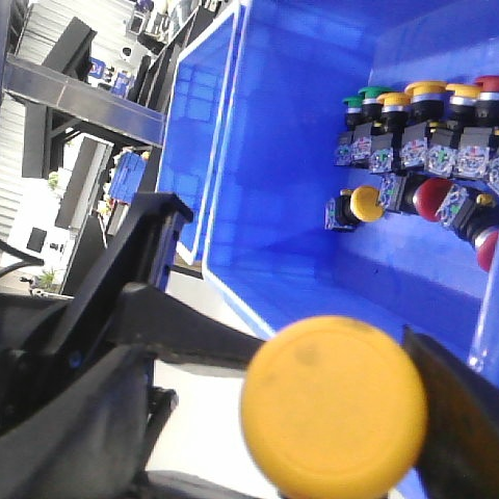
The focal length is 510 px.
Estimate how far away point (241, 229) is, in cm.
57.5
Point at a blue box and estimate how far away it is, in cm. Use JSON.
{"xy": [274, 187], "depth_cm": 58.3}
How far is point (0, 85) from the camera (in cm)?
86.2
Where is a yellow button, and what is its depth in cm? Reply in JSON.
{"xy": [332, 405], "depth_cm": 8.8}
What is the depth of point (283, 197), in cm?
58.7
